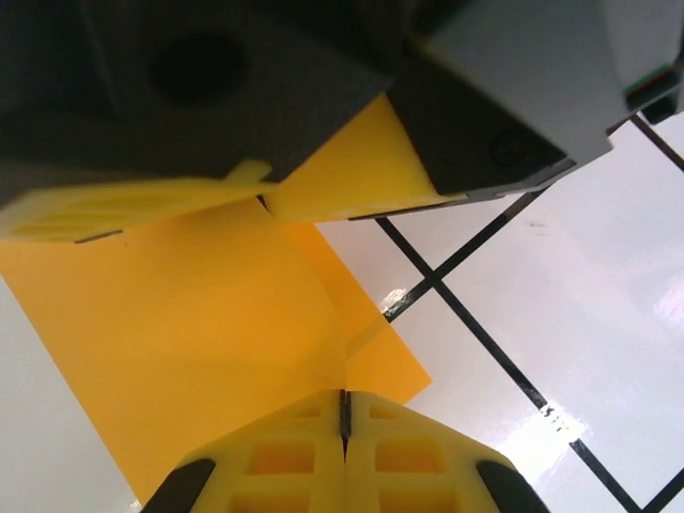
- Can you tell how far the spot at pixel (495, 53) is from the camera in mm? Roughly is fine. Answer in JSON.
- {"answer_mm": 27}
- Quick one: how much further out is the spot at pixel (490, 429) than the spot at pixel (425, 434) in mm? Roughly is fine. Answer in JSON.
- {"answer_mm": 69}
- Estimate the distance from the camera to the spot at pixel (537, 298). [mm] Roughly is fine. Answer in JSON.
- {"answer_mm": 146}
